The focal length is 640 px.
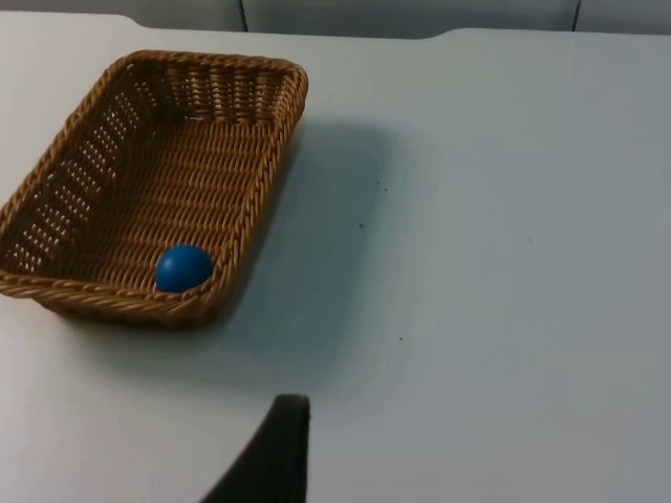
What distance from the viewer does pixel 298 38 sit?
28.67 inches

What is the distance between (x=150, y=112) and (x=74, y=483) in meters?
0.359

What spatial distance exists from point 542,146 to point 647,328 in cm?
20.4

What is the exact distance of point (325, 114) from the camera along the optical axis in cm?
63.3

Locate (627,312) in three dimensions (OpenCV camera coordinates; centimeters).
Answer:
(20.8, 3.1, 46.0)

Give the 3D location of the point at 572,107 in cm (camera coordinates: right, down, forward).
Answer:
(22.7, -15.5, 61.4)

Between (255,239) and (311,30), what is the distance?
1.298ft

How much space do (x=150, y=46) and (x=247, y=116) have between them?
20.1cm

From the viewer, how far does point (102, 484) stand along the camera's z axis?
403mm

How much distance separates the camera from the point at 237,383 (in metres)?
0.443

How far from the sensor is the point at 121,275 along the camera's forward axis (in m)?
0.503

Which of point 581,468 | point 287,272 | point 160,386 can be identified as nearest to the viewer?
point 581,468

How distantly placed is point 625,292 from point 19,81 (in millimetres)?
639

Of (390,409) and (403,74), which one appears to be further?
(403,74)

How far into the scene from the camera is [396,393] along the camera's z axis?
43.0cm

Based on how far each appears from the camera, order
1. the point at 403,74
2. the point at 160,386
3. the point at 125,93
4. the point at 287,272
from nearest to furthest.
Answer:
1. the point at 160,386
2. the point at 287,272
3. the point at 125,93
4. the point at 403,74

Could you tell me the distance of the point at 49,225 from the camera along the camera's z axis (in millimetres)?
505

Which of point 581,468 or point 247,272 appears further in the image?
point 247,272

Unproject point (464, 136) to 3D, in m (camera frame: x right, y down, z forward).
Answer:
(0.121, -0.124, 0.597)

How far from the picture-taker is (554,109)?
0.615 metres

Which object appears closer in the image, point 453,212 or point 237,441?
point 237,441

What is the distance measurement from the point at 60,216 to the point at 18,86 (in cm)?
26.5

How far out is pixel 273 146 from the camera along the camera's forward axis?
526 millimetres
